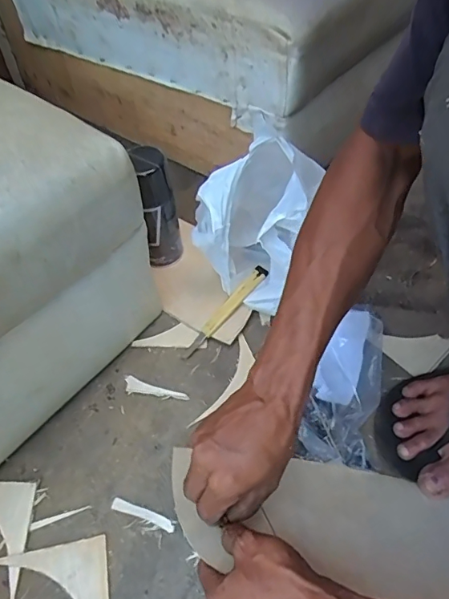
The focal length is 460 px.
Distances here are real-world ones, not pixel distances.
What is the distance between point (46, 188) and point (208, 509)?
12.03 inches

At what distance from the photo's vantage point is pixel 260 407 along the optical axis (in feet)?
1.262

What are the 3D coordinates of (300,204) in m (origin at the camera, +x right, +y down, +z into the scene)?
(0.088, -0.110, 0.544)

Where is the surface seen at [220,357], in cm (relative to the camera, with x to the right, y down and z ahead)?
(-0.5, 7.6, 61.1)

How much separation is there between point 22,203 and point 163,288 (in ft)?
1.031

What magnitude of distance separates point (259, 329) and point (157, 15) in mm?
486

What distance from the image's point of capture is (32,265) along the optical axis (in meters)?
0.404

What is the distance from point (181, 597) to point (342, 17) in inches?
28.35

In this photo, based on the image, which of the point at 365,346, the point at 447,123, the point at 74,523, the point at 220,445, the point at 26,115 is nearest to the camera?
the point at 447,123

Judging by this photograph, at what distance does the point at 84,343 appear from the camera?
52.1 centimetres

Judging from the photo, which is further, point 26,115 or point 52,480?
point 52,480

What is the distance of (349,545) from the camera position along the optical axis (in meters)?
0.427

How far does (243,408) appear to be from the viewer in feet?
1.276

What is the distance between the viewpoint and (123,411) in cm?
57.0

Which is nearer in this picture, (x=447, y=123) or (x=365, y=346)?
(x=447, y=123)

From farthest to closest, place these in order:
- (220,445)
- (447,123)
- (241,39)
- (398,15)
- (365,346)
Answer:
1. (398,15)
2. (241,39)
3. (365,346)
4. (220,445)
5. (447,123)

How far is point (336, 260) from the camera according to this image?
39.7cm

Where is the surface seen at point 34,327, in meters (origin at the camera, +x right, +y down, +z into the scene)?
(-0.184, 0.027, 0.449)

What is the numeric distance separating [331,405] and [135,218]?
12.27 inches

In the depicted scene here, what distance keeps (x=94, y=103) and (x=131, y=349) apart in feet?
1.830

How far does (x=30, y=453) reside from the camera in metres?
0.541

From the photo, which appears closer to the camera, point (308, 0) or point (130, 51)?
point (308, 0)

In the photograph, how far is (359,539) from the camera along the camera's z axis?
17.08 inches
